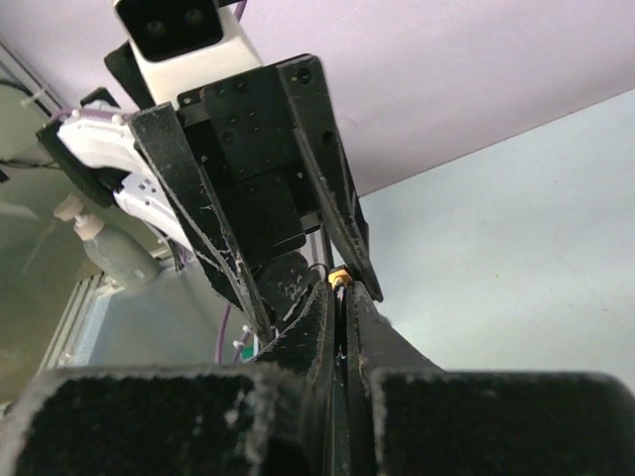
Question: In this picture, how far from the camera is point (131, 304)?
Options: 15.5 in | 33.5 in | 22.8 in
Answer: 33.5 in

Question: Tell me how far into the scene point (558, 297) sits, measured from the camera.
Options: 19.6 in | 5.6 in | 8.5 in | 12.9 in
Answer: 19.6 in

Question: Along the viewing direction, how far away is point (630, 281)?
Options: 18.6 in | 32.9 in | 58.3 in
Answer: 18.6 in

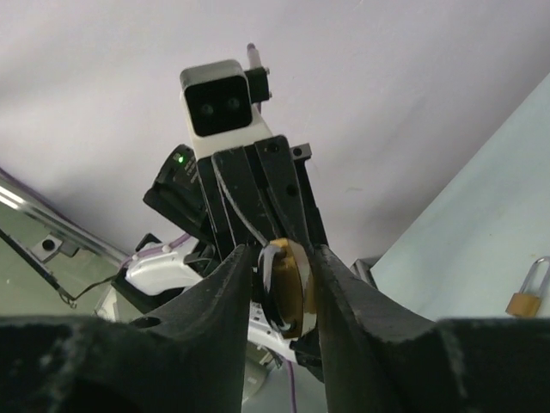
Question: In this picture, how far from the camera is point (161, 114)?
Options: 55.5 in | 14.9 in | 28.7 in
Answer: 28.7 in

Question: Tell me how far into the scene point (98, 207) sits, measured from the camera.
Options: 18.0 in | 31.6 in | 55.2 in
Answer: 31.6 in

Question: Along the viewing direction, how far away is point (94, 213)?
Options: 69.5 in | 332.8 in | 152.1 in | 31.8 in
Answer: 31.8 in

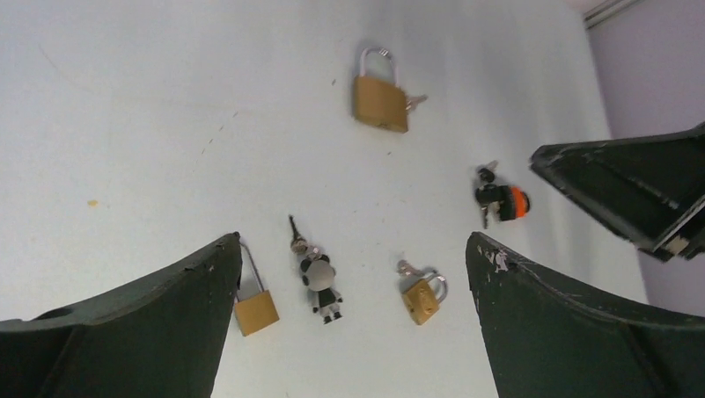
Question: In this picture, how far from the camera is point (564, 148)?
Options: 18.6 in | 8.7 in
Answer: 8.7 in

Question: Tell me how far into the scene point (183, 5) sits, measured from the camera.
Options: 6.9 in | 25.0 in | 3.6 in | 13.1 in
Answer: 13.1 in

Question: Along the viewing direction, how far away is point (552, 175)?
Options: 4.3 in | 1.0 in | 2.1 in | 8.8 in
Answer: 8.8 in

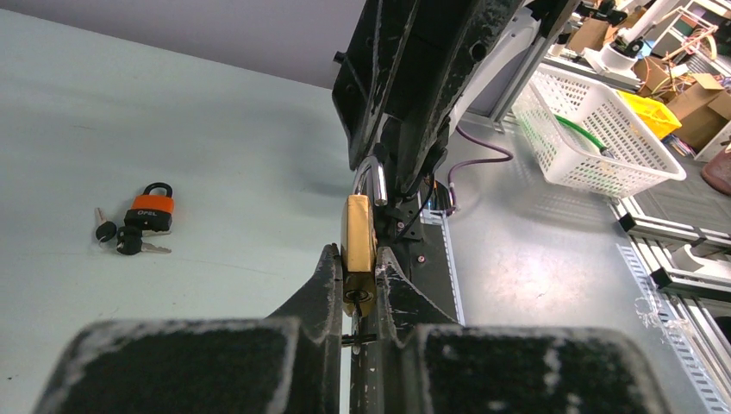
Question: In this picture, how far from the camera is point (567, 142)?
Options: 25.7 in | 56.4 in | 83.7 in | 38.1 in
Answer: 25.7 in

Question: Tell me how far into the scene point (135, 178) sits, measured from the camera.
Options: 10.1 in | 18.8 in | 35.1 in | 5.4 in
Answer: 18.8 in

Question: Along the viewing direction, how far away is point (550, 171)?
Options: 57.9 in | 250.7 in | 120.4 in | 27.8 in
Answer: 27.8 in

